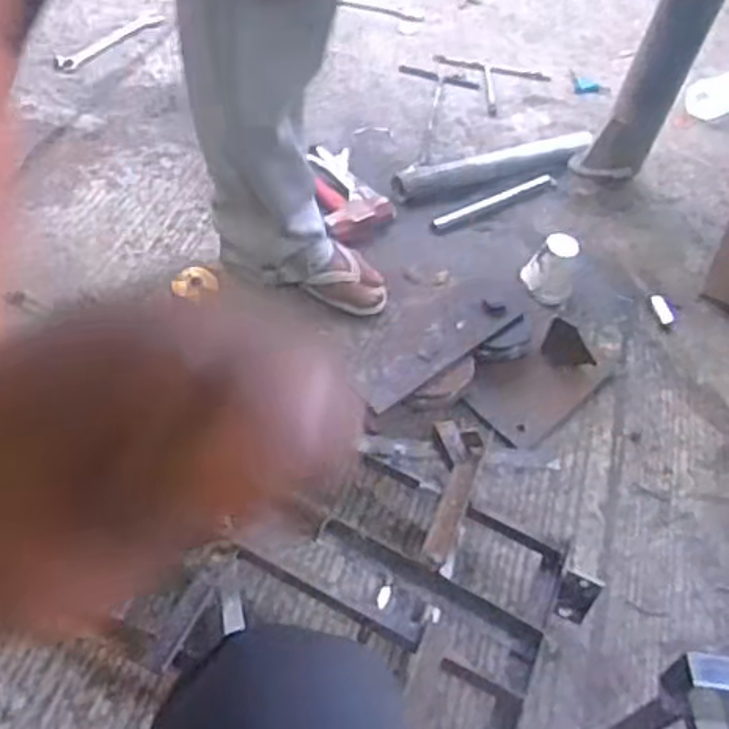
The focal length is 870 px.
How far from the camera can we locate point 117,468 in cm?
102.3

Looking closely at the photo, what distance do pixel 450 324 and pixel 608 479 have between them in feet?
0.943

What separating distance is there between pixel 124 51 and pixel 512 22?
88.8 centimetres

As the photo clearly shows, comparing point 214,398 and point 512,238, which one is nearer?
point 214,398

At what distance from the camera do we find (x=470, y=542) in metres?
1.110

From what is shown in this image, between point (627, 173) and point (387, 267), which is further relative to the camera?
point (627, 173)

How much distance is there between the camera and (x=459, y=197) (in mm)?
1477

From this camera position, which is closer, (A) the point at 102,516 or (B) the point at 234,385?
(A) the point at 102,516

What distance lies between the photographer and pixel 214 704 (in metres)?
0.443

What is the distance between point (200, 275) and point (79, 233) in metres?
0.204

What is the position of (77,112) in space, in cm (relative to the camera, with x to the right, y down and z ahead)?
(-51.0, -44.8, 148.0)

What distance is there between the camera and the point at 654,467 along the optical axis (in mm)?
1225

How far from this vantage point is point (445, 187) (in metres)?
1.477

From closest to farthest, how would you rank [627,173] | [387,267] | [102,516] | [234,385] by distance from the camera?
[102,516]
[234,385]
[387,267]
[627,173]

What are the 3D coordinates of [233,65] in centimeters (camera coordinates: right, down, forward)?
(-15.9, -36.1, 100.7)

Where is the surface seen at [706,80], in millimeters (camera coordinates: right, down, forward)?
(727, -610, 1839)

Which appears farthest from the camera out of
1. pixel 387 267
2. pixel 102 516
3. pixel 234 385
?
pixel 387 267

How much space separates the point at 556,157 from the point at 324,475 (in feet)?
2.562

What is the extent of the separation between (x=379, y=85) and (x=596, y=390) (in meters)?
0.785

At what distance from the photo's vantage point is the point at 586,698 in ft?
3.303

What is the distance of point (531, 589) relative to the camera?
41.37 inches

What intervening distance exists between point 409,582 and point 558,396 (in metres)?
0.411

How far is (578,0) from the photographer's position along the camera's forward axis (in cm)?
205.7
